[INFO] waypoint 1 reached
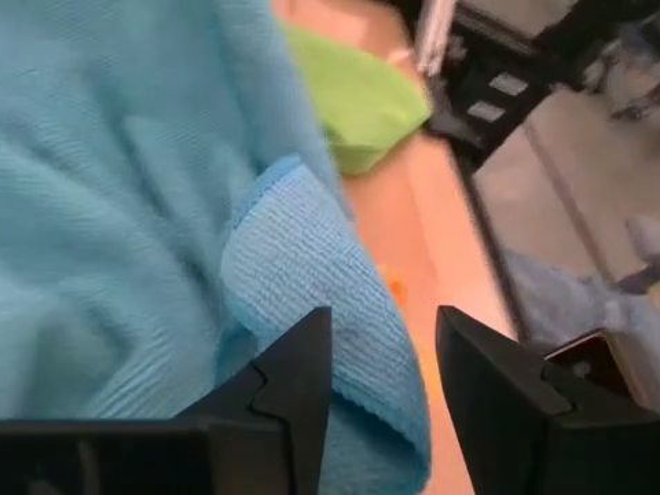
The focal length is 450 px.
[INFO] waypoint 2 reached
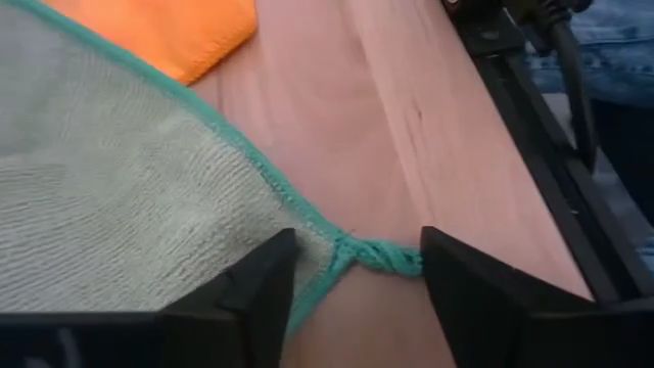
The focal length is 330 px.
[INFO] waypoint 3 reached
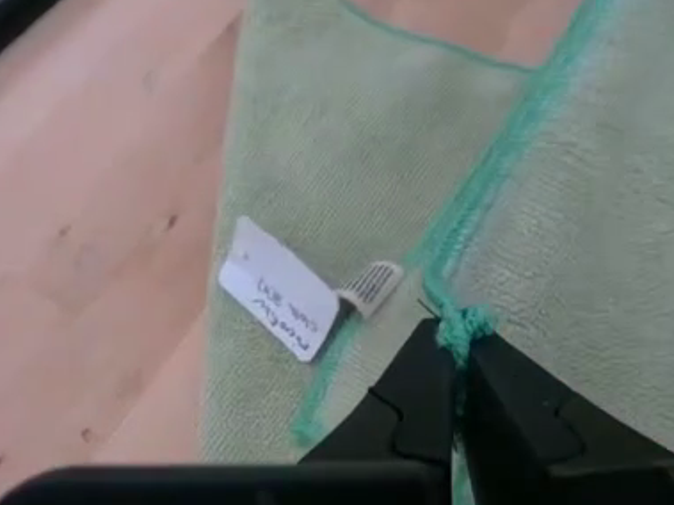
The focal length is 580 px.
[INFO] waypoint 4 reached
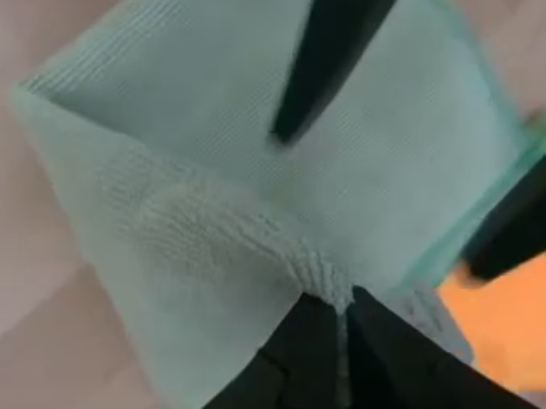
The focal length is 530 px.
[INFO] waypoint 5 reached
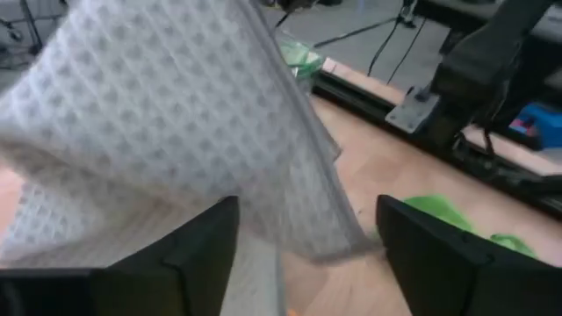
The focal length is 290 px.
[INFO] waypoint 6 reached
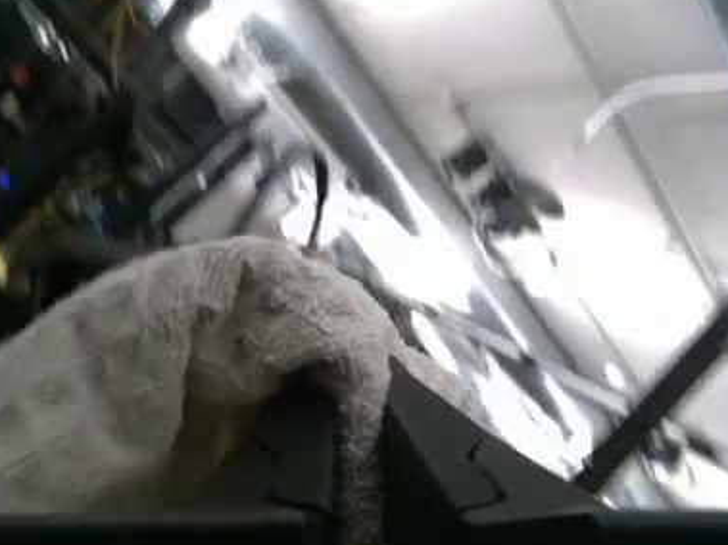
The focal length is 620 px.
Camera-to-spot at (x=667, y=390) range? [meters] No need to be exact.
Roughly 0.73 meters.
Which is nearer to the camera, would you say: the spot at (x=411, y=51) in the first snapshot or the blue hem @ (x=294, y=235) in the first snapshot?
The blue hem @ (x=294, y=235) in the first snapshot.
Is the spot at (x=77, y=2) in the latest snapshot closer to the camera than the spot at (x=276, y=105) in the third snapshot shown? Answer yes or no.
No.
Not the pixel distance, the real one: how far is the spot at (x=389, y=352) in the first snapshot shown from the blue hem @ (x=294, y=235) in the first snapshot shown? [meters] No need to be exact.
Roughly 0.04 meters.
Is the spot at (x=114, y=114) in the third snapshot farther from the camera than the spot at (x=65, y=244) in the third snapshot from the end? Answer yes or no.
Yes.
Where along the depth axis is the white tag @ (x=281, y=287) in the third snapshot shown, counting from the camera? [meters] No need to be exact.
Roughly 0.22 meters.
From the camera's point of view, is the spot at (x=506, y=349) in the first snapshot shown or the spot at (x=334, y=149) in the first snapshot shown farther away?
The spot at (x=334, y=149) in the first snapshot shown.
